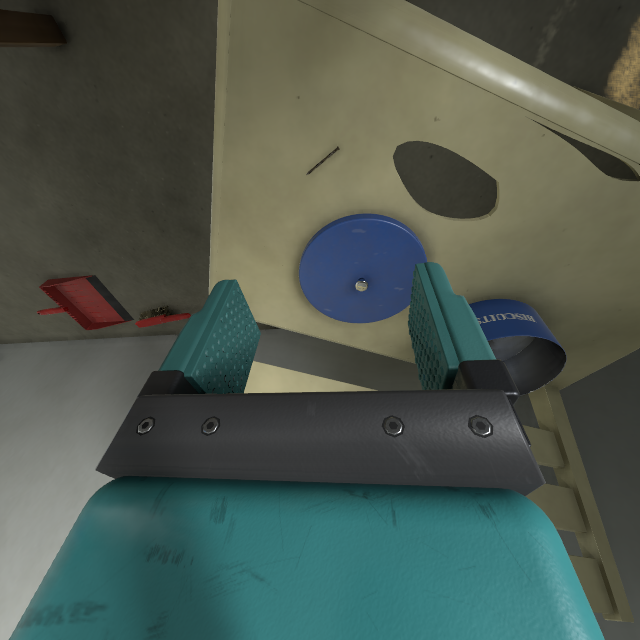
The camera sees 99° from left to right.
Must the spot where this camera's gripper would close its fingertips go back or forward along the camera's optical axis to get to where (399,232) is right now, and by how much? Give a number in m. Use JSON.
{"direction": "forward", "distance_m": 0.238}

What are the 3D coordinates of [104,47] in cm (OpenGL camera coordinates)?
(-46.6, 58.9, -58.7)

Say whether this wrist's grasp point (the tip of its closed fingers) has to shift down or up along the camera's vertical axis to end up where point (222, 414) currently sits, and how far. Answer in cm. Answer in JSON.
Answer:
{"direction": "down", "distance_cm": 3.2}

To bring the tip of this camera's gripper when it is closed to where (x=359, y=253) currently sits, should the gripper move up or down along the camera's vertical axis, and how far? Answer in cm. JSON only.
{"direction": "up", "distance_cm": 8.9}

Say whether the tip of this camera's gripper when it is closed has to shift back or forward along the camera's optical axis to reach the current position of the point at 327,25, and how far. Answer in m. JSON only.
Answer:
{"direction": "forward", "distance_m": 0.119}

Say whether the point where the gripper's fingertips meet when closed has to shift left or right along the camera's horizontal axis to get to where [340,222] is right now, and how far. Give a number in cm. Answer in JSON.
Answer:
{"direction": "right", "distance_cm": 2.4}

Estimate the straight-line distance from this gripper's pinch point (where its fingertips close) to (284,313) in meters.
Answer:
0.392

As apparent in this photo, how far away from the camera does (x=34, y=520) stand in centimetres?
77.8

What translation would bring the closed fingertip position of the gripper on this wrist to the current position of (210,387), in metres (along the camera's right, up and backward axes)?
(-0.042, -0.032, 0.034)

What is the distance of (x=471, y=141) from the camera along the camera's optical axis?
0.305 meters

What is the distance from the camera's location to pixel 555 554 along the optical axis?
0.042 metres

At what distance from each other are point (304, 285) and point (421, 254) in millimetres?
184

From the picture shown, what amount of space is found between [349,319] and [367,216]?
0.620 feet

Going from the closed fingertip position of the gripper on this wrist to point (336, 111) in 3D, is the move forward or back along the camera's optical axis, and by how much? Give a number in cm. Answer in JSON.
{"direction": "forward", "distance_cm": 16.3}

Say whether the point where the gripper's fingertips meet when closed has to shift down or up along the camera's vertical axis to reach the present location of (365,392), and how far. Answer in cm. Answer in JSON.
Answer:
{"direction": "down", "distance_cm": 2.6}

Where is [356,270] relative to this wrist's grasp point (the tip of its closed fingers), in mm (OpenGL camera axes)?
(52, 68, -284)

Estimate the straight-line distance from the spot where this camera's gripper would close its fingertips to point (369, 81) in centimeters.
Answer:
27.9

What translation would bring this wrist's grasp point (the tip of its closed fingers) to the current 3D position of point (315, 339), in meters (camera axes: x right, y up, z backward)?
(-0.022, -0.088, -0.980)

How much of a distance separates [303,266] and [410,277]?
0.166 meters

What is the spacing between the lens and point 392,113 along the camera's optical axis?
0.959 feet
